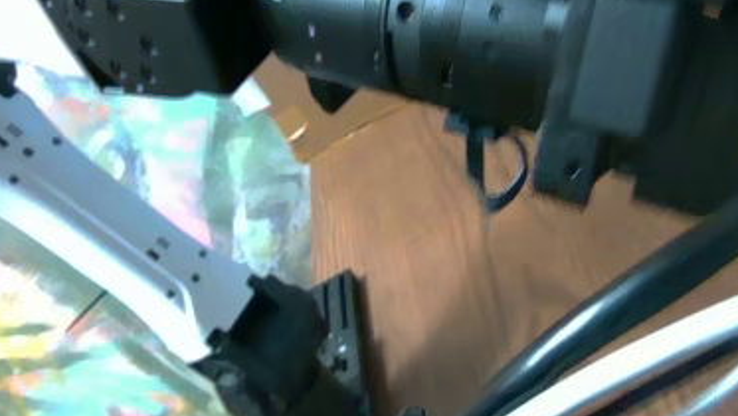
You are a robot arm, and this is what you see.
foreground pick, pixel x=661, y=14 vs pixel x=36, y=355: Pixel x=661, y=14
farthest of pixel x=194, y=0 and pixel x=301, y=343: Pixel x=301, y=343
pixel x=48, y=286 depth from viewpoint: 112 centimeters
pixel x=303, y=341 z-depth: 45 centimeters
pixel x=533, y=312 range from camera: 53 centimeters
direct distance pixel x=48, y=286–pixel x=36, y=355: 16 centimeters
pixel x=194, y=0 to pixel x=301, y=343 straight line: 30 centimeters
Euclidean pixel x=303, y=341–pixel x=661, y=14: 37 centimeters
